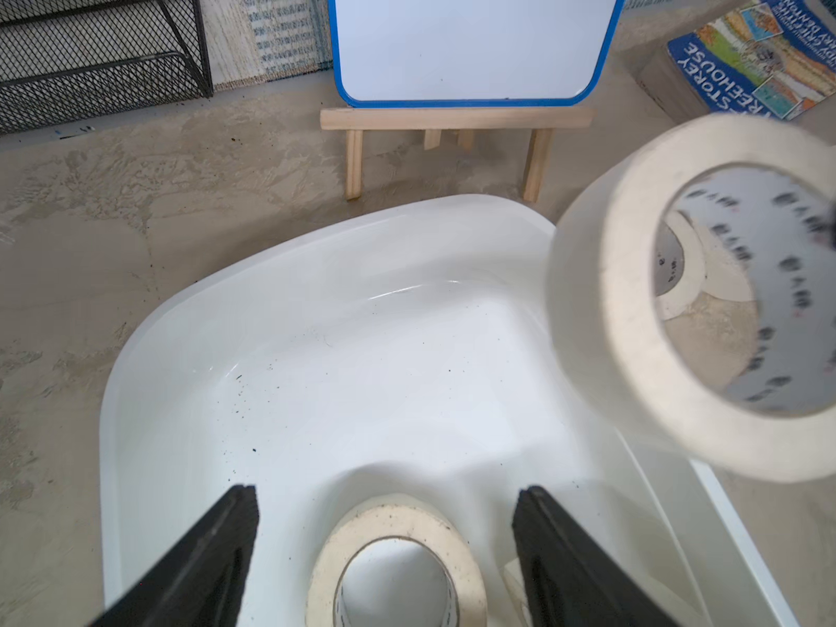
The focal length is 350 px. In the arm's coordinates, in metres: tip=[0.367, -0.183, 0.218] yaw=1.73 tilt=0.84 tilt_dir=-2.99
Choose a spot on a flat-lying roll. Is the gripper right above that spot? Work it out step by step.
Flat-lying roll: at (392, 520)
Going straight down, the gripper lands at: (388, 467)
Offset right in the image ≈ 0.002 m
Offset up in the image ≈ -0.029 m
Image right, in the arm's axes = (cos(yaw), sin(yaw)) = (cos(1.73), sin(1.73)) = (-0.159, 0.987)
Image up, in the arm's axes = (-sin(yaw), cos(yaw)) = (-0.987, -0.159)
Move = offset right * image right + offset up * image up = 0.002 * (-0.159, 0.987) + (-0.029) * (-0.987, -0.159) = (0.028, 0.007) m
Target = tip + move = (0.367, -0.183) + (0.028, 0.007) = (0.395, -0.176) m
Length of the move = sqrt(0.028^2 + 0.007^2) = 0.029 m
Lined up (within 0.02 m)? 0.029 >= 0.02, so no
